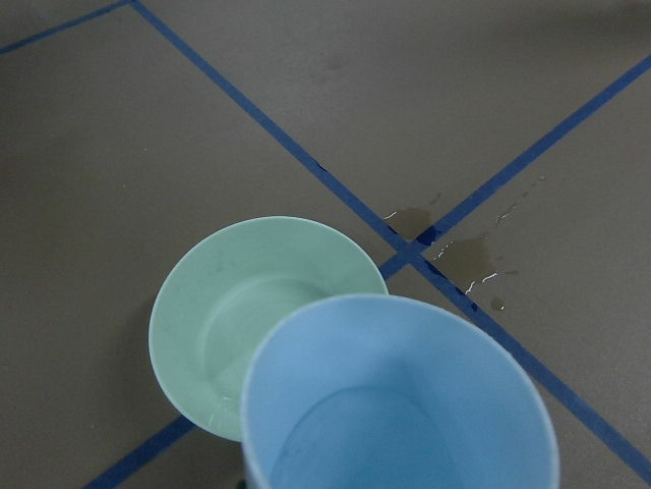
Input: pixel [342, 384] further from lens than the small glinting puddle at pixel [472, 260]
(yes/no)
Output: no
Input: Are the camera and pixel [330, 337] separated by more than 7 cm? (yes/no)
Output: yes
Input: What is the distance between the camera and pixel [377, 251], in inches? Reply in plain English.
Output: The distance from the camera to pixel [377, 251] is 12.0 in.
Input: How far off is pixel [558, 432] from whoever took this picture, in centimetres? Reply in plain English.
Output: The distance between the lens and pixel [558, 432] is 24.1 cm.
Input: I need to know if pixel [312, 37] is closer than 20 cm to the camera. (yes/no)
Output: no
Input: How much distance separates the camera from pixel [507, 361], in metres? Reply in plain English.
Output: Pixel [507, 361] lies at roughly 0.132 m from the camera.
